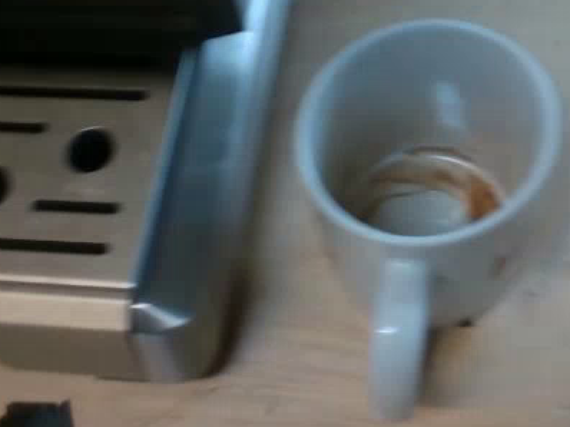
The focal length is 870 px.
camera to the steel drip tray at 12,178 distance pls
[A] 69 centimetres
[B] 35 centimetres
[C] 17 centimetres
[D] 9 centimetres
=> B
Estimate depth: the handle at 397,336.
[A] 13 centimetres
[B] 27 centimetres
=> B
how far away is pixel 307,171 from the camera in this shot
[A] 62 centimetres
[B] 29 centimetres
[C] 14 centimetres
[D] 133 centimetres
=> B
